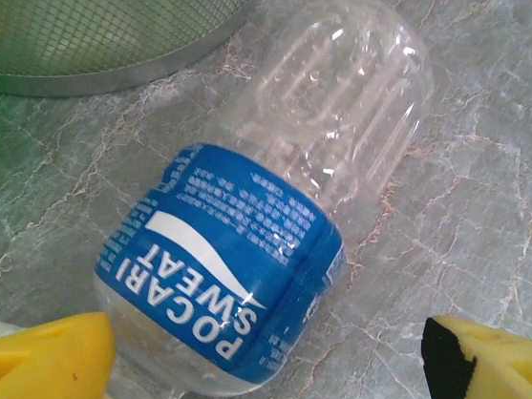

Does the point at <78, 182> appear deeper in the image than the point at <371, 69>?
Yes.

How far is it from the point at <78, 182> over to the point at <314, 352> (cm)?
About 11.6 cm.

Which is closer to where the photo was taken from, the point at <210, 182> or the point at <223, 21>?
Looks like the point at <210, 182>.

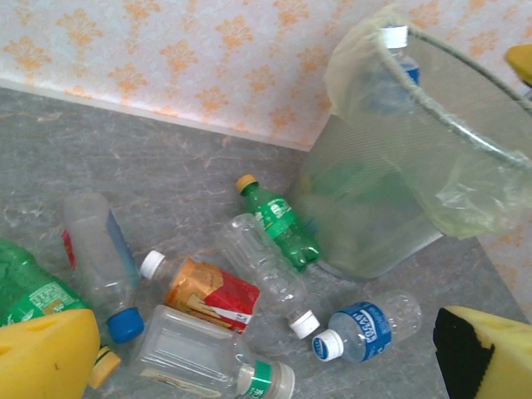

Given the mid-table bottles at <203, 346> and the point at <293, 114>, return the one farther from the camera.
The point at <293, 114> is the farther one.

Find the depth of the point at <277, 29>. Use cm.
Estimated at 54.0 cm.

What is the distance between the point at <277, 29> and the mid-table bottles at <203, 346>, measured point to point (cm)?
Just about 46.9 cm.

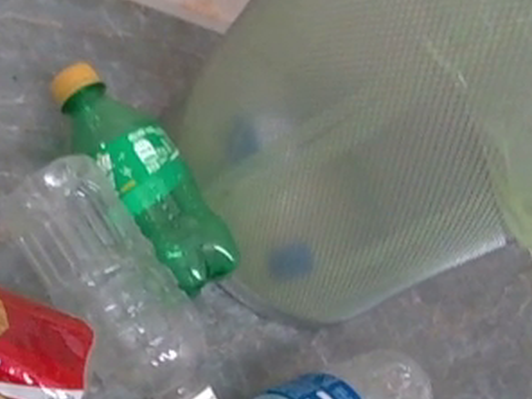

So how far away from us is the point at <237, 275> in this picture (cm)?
Depth: 45.9 cm.

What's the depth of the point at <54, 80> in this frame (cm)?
That's 43.3 cm.

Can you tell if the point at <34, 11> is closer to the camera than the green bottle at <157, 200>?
No.

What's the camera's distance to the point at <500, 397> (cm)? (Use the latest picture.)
Approximately 61.6 cm.

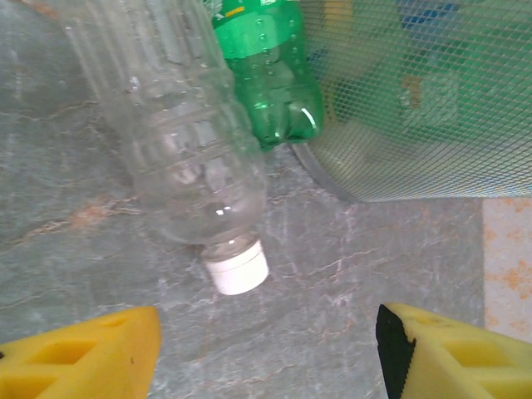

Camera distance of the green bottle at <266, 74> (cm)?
Roughly 17.7 cm.

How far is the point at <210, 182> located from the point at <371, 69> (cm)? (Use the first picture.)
Approximately 6.0 cm.

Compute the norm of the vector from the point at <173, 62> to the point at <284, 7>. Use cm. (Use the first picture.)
Looks like 6.8 cm.

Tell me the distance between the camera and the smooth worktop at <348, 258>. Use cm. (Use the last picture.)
28.5 cm, roughly.

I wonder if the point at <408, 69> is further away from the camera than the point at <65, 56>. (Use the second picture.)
No.

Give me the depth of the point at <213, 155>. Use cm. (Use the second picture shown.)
The camera is 57.8 cm from the point at <213, 155>.

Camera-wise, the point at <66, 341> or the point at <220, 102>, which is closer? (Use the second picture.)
It looks like the point at <66, 341> is nearer.

